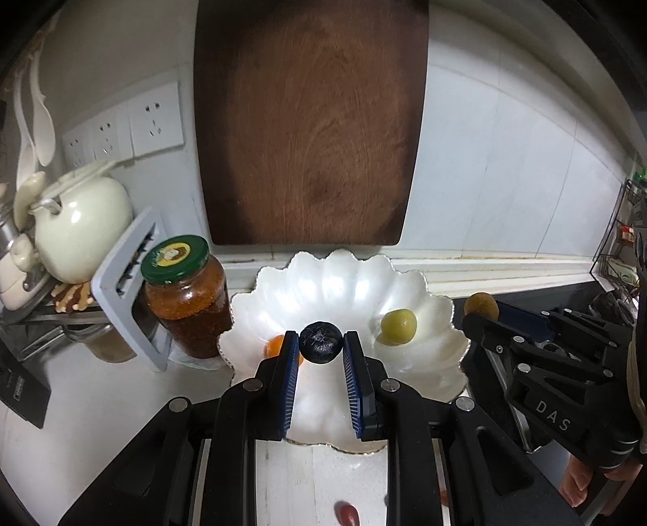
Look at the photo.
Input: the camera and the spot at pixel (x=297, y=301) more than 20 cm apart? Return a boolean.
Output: true
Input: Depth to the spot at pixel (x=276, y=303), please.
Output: roughly 33.1 cm
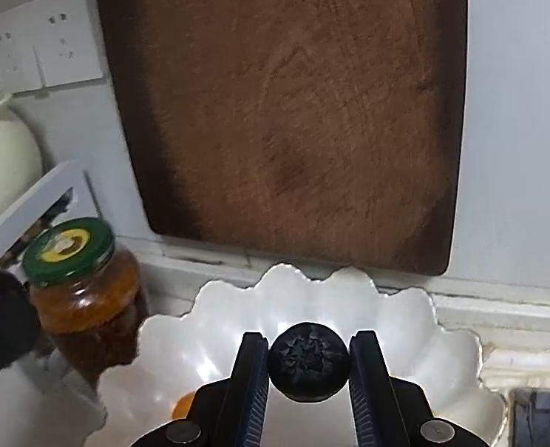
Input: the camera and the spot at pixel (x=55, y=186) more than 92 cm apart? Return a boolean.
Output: false
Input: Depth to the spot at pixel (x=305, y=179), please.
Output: roughly 32.3 cm
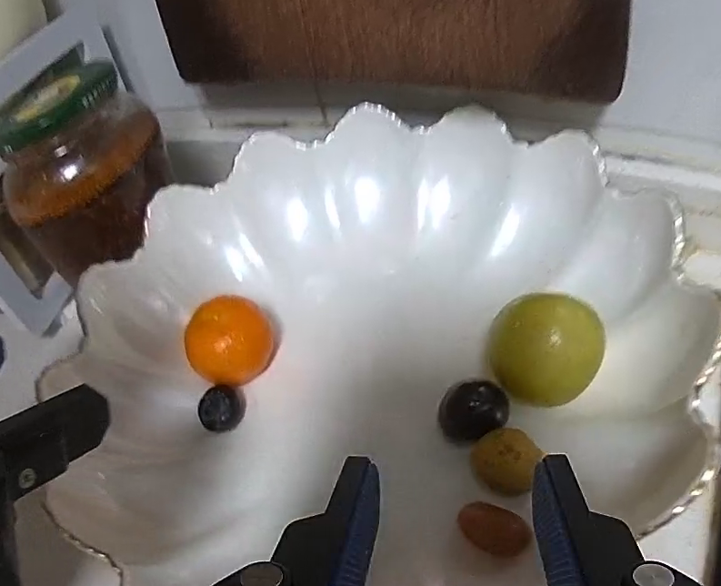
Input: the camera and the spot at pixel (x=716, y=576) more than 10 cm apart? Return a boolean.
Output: true
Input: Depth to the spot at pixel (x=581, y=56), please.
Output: roughly 21.6 cm
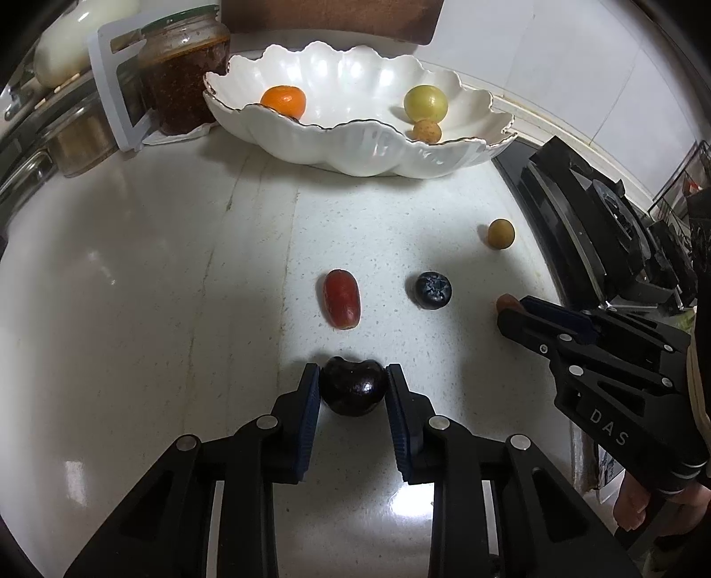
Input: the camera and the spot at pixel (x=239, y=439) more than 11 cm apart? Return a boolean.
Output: false
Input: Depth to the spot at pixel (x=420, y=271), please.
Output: roughly 16.5 cm
